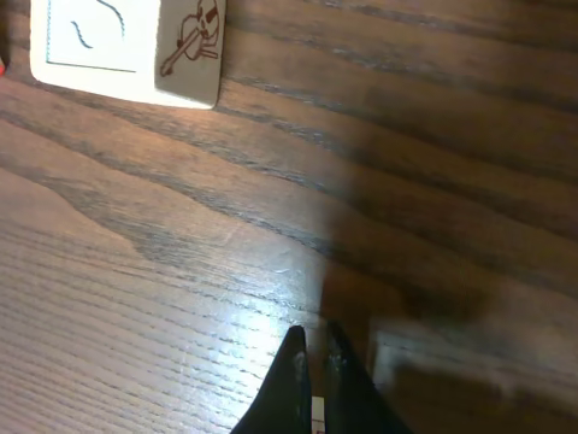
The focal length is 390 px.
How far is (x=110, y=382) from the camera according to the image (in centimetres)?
13.0

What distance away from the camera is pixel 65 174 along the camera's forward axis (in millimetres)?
123

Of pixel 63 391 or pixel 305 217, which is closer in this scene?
pixel 305 217

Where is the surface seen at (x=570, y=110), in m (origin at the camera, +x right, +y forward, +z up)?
(0.064, 0.085, 0.024)

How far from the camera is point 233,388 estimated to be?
0.118m

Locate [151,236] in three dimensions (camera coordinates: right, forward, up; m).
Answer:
(-0.041, 0.118, -0.006)

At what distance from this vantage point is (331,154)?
0.101m

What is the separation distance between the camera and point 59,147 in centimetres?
12.2

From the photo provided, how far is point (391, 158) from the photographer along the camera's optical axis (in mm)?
97

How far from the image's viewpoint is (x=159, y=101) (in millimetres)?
95

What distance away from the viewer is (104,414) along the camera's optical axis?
0.133m

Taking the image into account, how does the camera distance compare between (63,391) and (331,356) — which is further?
(63,391)

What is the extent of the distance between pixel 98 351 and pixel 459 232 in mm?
117

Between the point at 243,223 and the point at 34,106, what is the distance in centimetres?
7.6

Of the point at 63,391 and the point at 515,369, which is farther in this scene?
the point at 63,391

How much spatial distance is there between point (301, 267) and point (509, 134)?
0.201 ft

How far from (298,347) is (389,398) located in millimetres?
42
